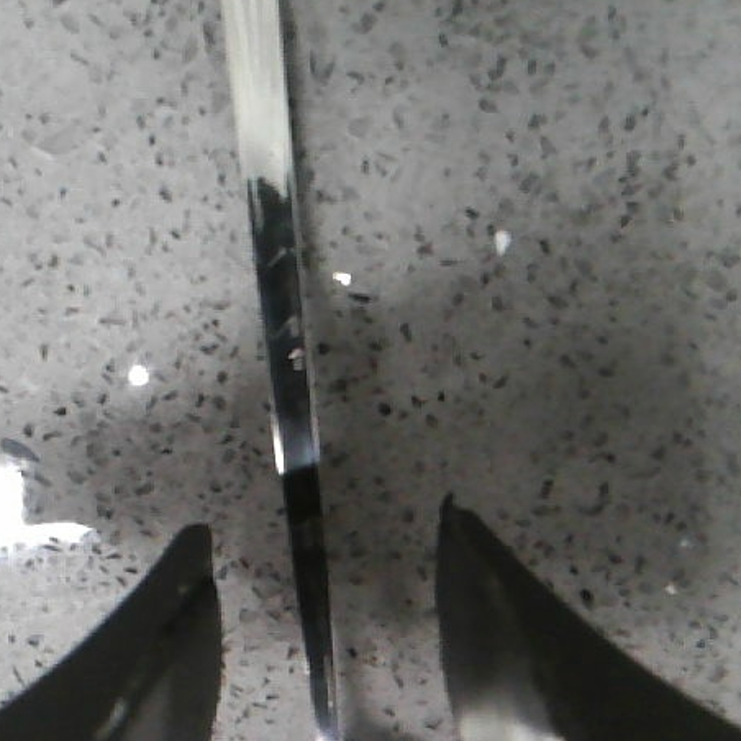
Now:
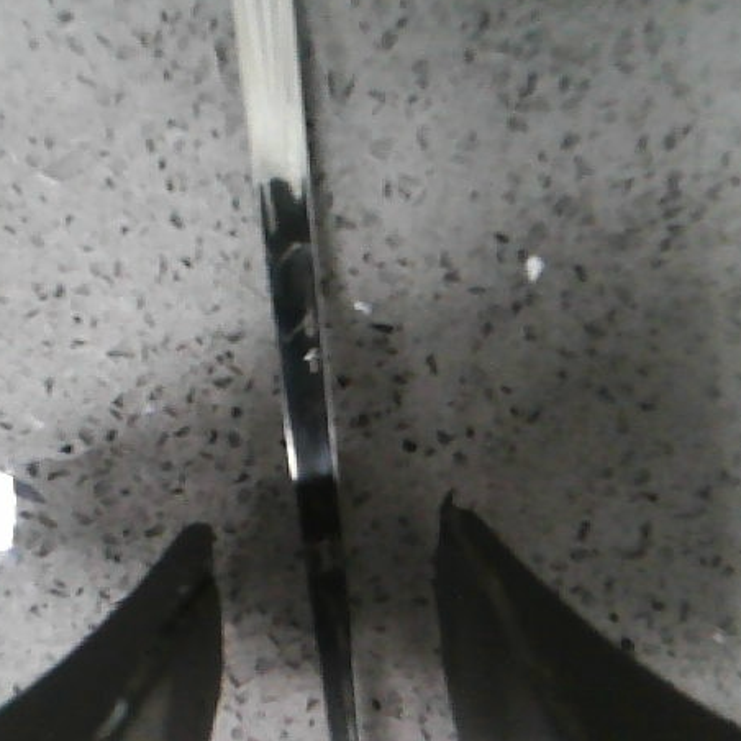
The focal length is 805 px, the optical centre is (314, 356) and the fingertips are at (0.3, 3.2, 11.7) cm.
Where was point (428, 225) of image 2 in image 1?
[403, 201]
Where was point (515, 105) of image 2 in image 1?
[486, 87]
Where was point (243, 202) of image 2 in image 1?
[229, 177]
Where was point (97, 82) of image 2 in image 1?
[90, 61]
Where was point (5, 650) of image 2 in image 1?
[2, 602]
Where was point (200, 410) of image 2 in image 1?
[188, 375]
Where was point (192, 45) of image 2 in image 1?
[180, 25]
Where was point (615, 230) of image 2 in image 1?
[577, 206]
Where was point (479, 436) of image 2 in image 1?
[450, 401]
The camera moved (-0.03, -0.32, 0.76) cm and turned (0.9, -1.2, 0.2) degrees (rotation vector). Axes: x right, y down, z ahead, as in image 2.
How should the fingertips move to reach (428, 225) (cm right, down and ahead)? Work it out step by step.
Match in image 1: (403, 201)
Lens distortion: small
Without the rotation = (403, 201) rotated by (-0.9, 1.2, -0.2) degrees = (419, 213)
Disparity in y = 213 - 225 = -12 px
Pixels from centre = 213 - 356 = -143 px
Depth = (focal length * move down - pixels from centre * move ahead) / disparity = (805 * (-0.32) - (-143) * 0.76) / (-12) = (-257.6 - (-108.68)) / (-12) = -148.92 / (-12) = 12.4 cm
Right of the camera = (x - centre x) * depth / focal length = (428 - 314) * 12.4 / 805 = 1.8 cm
Down from the camera = (y - centre y) * depth / focal length = (225 - 356) * 12.4 / 805 = -2.0 cm
Offset = (right, down, depth) - fingertips = (1.8, -2.0, 12.4) - (0.3, 3.2, 11.7) = (1.5, -5.2, 0.7) cm
Between the fingers? no
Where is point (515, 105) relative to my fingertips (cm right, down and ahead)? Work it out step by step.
Match in image 1: (486, 87)
Lens distortion: small
Without the rotation = (486, 87) rotated by (-0.9, 1.2, -0.2) degrees = (502, 99)
Disparity in x = 502 - 515 = -13 px
Pixels from centre = 502 - 314 = 188 px
Depth = (focal length * move right - pixels from centre * move ahead) / disparity = (805 * (-0.03) - 188 * 0.76) / (-13) = (-24.15 - 142.88) / (-13) = -167.03 / (-13) = 12.8 cm
Right of the camera = (x - centre x) * depth / focal length = (515 - 314) * 12.8 / 805 = 3.2 cm
Down from the camera = (y - centre y) * depth / focal length = (105 - 356) * 12.8 / 805 = -4.0 cm
Offset = (right, down, depth) - fingertips = (3.2, -4.0, 12.8) - (0.3, 3.2, 11.7) = (2.9, -7.2, 1.1) cm
Between the fingers? no
